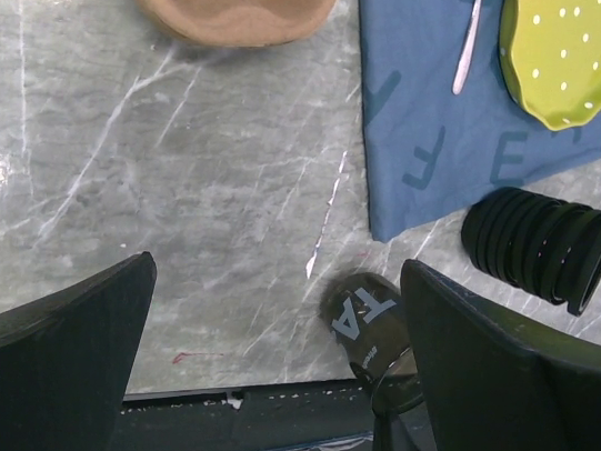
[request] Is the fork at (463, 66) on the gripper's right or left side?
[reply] Right.
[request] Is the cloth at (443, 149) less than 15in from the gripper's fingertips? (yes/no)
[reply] Yes.
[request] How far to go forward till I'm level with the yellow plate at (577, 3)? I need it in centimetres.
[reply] 31.8cm.
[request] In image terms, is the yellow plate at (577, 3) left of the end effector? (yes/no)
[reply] No.
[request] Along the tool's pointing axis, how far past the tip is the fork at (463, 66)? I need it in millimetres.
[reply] 244mm.
